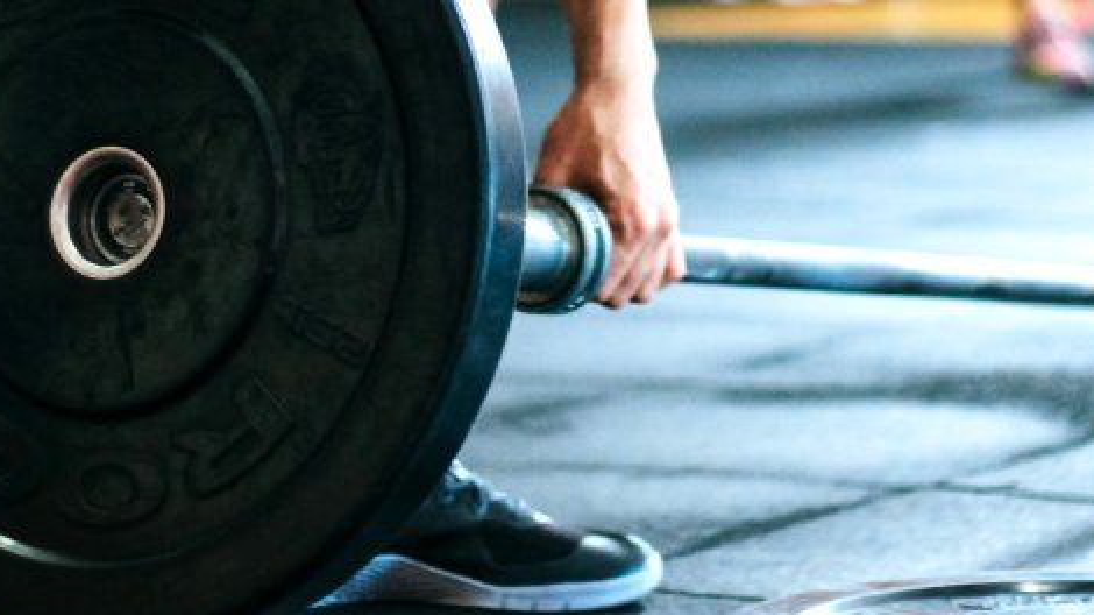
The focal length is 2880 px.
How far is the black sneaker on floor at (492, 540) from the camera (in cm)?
170.0
